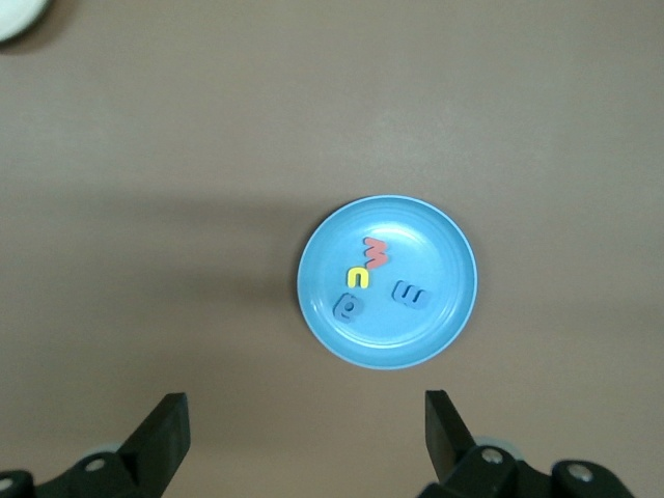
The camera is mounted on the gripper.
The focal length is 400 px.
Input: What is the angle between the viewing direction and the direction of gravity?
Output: Approx. 9 degrees
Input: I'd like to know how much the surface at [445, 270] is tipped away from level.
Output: Approx. 13 degrees
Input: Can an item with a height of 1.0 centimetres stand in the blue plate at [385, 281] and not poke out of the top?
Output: Yes
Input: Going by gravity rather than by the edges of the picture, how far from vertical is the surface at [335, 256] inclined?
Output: Approx. 80 degrees
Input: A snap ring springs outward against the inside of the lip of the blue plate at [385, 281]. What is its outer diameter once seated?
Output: Approx. 18.7 centimetres
